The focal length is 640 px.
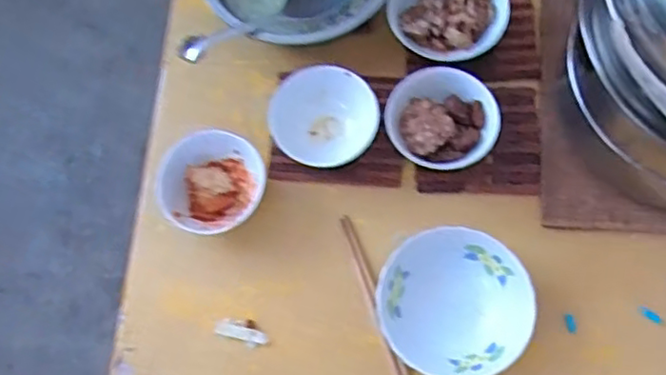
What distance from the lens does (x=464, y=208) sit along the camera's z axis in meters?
0.690

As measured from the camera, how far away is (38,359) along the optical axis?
114.0 centimetres

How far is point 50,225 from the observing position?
1.198 metres

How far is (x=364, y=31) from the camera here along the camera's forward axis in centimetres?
73.2

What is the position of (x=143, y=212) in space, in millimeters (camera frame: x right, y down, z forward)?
(-211, 28, 712)

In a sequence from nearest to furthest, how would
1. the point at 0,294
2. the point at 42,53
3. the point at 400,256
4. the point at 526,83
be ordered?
the point at 400,256
the point at 526,83
the point at 0,294
the point at 42,53

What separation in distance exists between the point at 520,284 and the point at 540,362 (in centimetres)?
9.4

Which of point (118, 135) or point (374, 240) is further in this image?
point (118, 135)

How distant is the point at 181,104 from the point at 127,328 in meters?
0.256

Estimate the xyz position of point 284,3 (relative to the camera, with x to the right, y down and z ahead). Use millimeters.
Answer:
(-54, -205, 714)

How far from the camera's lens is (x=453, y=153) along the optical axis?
2.178ft

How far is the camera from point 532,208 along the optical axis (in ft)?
2.231

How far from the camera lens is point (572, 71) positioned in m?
0.622

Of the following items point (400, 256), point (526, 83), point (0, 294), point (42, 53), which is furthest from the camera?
point (42, 53)

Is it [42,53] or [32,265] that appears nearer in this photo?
[32,265]

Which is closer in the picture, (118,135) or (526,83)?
(526,83)

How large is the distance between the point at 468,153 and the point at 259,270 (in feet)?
0.826

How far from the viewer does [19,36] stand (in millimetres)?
1332

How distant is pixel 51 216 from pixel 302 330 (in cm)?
74.0

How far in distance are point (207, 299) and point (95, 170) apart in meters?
0.642

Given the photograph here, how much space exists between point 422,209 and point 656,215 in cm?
23.7

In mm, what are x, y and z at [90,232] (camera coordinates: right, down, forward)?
(-456, 85, 1206)

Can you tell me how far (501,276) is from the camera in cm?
63.3
